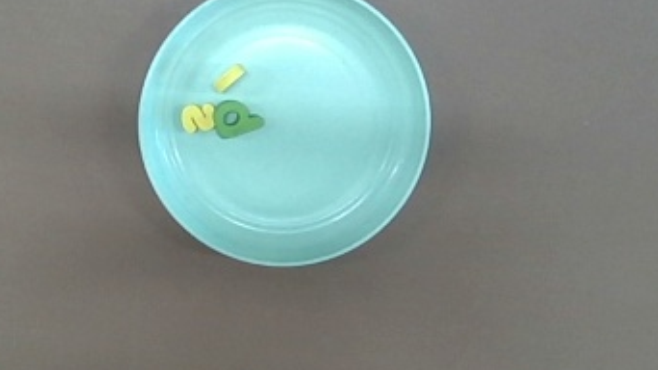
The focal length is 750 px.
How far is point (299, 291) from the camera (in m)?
0.56
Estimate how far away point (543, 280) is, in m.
0.55
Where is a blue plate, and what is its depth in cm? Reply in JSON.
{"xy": [291, 191], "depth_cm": 53.9}
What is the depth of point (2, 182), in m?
0.55
